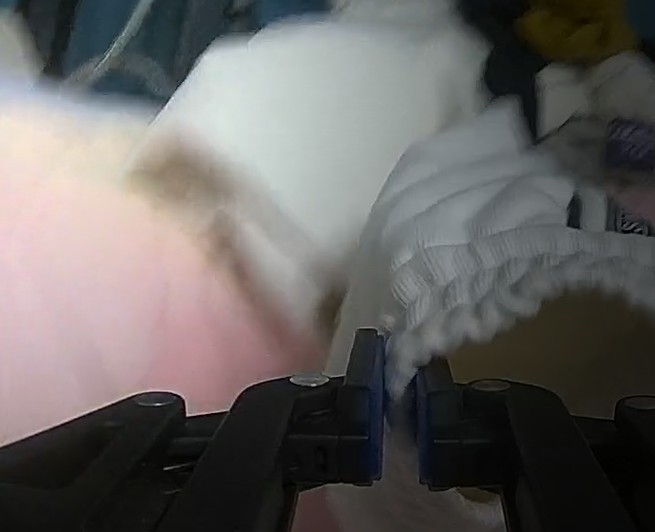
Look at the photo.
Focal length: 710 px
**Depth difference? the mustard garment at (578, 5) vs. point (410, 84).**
698 millimeters.

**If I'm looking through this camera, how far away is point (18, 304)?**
405 millimeters.

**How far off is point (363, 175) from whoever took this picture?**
516 millimeters.

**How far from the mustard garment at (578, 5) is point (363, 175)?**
981 millimeters.

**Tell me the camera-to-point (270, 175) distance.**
481 millimeters.

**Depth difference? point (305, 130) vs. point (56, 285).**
81 millimeters.

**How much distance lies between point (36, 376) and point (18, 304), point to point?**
55 millimeters.

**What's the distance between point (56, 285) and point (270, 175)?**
161 millimeters.

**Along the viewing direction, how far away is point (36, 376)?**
373 millimeters.

